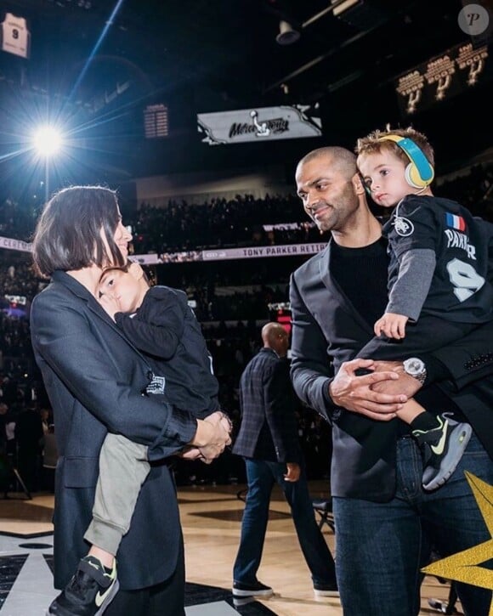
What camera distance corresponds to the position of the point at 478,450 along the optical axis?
1.71m

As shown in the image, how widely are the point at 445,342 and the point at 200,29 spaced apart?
1388 centimetres

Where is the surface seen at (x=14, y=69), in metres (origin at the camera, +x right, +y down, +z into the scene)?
(-5.56, -5.73, 15.55)

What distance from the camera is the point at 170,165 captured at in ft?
72.7

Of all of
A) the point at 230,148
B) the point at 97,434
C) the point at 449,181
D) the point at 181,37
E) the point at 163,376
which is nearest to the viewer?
the point at 97,434

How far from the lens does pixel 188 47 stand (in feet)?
48.4

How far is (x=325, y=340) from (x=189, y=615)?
89.1 inches

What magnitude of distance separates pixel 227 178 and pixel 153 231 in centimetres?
411

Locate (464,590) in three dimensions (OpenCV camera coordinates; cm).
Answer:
(57, 74, 170)

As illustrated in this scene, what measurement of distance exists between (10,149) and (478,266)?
57.5ft

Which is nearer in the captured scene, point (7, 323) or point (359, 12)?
point (359, 12)

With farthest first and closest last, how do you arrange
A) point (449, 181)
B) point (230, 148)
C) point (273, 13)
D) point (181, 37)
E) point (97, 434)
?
point (230, 148) → point (449, 181) → point (181, 37) → point (273, 13) → point (97, 434)

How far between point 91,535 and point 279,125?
1724 cm

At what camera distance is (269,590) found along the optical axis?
4.14 meters

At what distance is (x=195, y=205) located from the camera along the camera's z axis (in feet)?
68.9

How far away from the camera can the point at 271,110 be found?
17.8m

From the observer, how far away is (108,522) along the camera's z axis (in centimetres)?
153

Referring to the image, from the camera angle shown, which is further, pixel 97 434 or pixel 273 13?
pixel 273 13

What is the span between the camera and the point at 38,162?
64.4ft

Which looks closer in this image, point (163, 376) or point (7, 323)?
point (163, 376)

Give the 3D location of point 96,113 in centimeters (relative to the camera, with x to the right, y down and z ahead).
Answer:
(-441, -572, 1906)

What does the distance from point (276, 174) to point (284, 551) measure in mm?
17801

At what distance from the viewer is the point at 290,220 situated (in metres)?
19.6
